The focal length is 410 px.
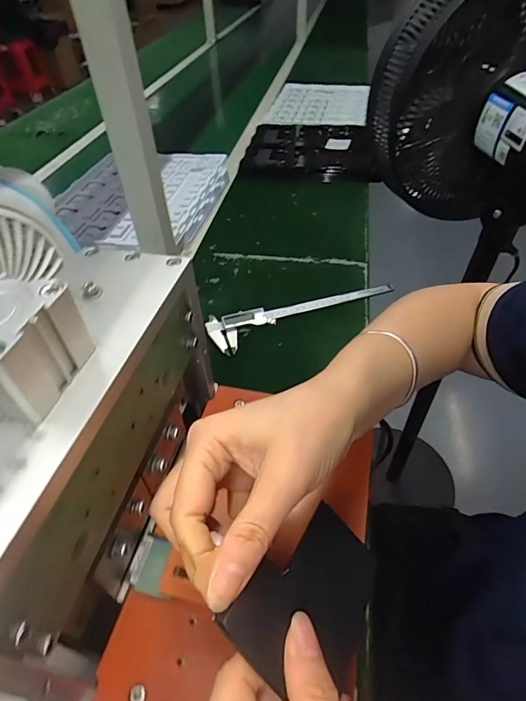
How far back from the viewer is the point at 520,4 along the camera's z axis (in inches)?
20.52

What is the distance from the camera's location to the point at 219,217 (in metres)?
0.781

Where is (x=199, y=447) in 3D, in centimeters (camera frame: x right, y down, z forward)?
(-3.0, 4.6, 19.7)

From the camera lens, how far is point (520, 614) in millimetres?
231

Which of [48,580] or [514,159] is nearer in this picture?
[48,580]

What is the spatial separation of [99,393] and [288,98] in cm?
136.0

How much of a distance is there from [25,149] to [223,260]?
77.3cm

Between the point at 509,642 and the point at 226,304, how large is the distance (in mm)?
504

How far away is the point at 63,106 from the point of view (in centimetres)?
127.7

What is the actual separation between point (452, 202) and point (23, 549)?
70.8 centimetres

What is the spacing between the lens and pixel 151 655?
0.234 m

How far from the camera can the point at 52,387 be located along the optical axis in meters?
0.190

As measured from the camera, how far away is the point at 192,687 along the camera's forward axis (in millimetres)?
227

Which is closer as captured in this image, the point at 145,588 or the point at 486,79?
the point at 145,588

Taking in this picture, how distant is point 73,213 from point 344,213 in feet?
1.730

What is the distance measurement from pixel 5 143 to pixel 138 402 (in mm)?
1192

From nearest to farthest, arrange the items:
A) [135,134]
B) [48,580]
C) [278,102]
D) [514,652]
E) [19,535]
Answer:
1. [19,535]
2. [48,580]
3. [514,652]
4. [135,134]
5. [278,102]

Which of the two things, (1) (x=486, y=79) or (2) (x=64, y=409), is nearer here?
(2) (x=64, y=409)

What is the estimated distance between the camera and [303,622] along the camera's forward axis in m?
0.177

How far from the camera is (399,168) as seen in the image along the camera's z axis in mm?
612

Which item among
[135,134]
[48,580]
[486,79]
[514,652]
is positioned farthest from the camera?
[486,79]

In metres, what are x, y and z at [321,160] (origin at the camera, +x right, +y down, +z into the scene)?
(0.135, -0.437, 0.952)

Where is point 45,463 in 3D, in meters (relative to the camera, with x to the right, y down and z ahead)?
(-0.091, 0.047, 0.174)
